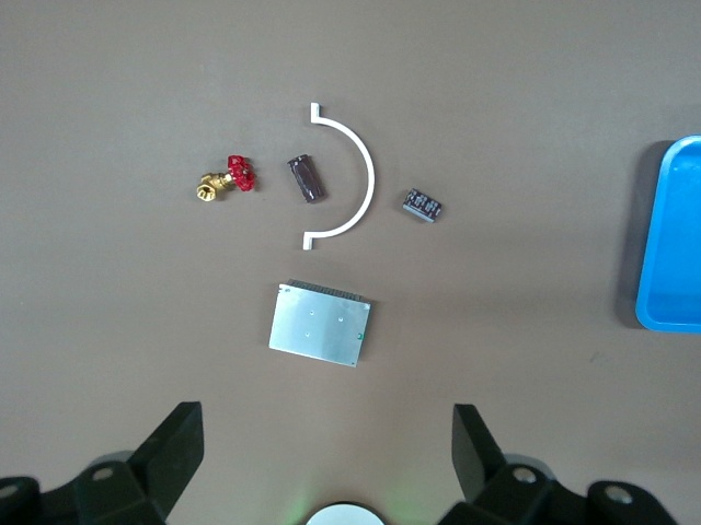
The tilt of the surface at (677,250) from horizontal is 1°.
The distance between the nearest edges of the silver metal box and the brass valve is 148 mm.
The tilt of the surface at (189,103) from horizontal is 0°.
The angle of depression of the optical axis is 78°.
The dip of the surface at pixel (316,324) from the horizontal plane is 0°.
